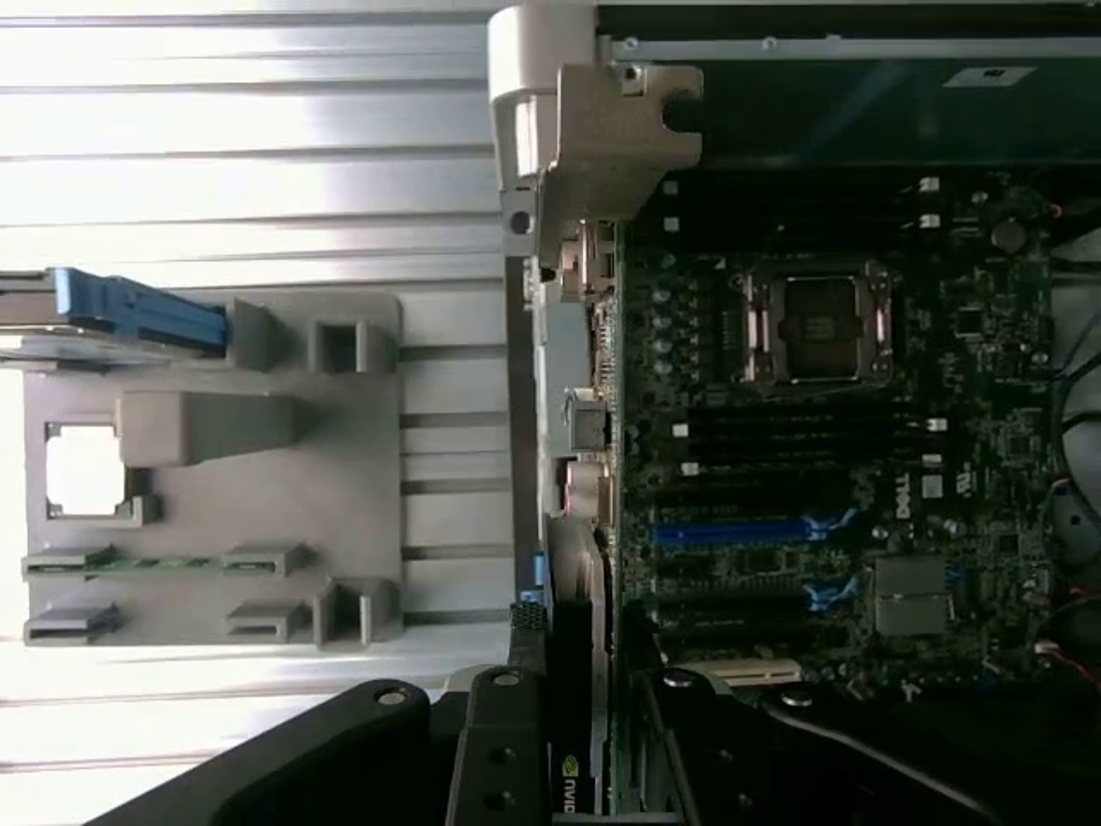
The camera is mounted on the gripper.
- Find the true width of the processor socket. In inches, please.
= 3.4
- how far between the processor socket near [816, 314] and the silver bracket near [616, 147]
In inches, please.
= 12.3
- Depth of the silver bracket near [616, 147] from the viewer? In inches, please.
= 4.4
